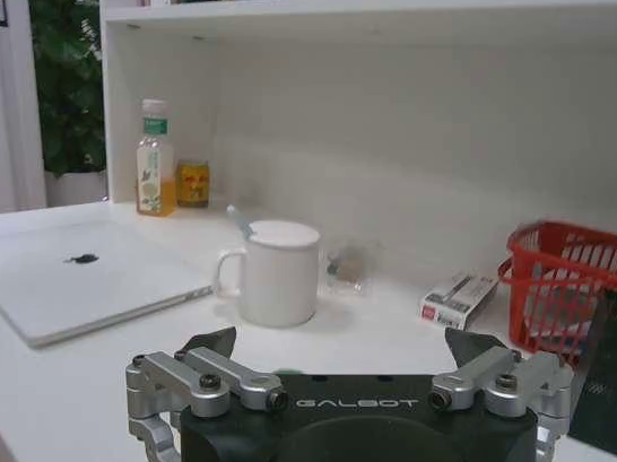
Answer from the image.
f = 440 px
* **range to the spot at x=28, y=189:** 1.977 m
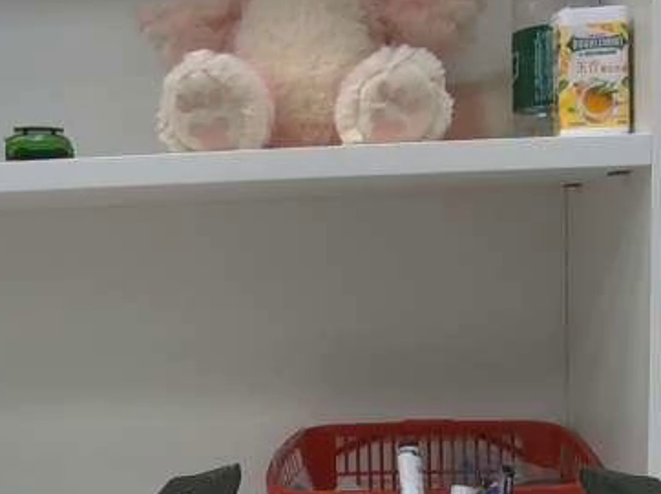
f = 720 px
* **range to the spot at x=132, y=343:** 0.689 m
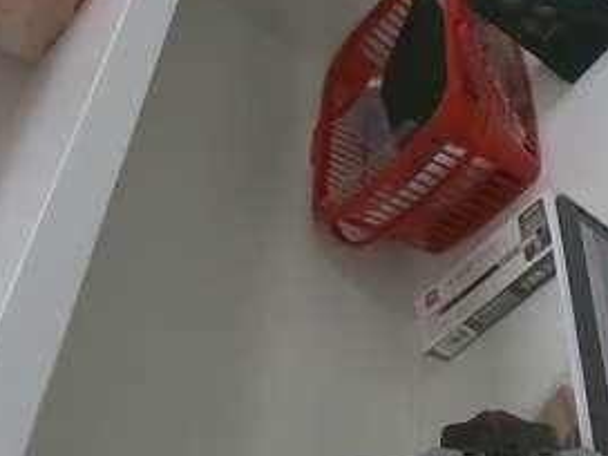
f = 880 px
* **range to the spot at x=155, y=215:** 0.641 m
